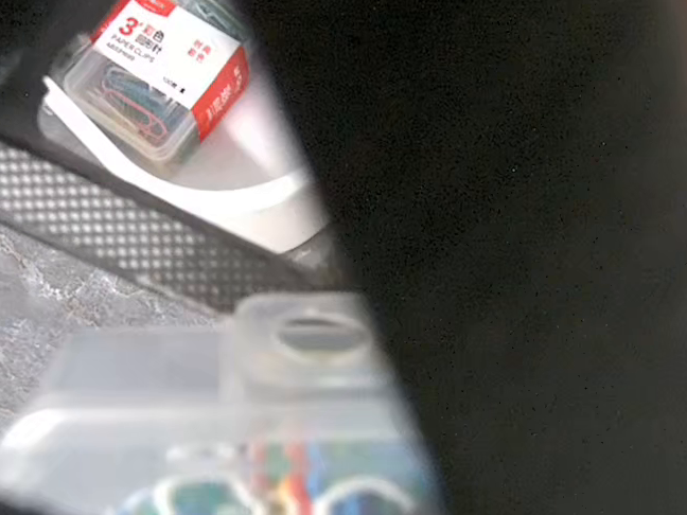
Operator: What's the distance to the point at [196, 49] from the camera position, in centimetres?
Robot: 28.0
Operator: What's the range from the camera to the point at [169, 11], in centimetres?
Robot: 28.6
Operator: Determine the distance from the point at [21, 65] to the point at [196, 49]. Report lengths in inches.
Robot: 7.6
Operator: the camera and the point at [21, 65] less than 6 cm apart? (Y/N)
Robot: N.
